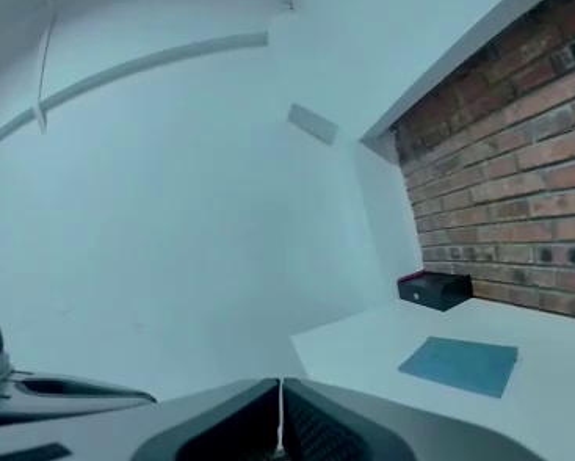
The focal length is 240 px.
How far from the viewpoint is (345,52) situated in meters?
0.834

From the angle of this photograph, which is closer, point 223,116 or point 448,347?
point 448,347

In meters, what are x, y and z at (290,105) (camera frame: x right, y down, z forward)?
(0.014, -0.539, 0.988)

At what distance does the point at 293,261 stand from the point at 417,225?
53.9 centimetres

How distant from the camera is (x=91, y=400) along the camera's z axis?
87 millimetres

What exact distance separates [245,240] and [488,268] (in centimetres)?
88.6

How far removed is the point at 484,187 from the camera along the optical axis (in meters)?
0.577

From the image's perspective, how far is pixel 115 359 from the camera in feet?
2.779

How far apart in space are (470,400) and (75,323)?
1.430 metres

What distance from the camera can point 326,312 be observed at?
0.997 metres

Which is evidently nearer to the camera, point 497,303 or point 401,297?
point 497,303

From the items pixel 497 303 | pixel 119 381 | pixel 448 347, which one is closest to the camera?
pixel 448 347

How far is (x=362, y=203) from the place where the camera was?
0.922 m

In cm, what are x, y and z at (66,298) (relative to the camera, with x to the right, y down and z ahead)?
(-104.2, 28.3, 84.1)

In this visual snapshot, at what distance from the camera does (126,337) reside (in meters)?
0.867

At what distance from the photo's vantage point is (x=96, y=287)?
87.1 cm

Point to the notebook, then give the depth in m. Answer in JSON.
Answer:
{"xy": [459, 366], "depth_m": 0.366}

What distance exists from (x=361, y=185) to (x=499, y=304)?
639mm
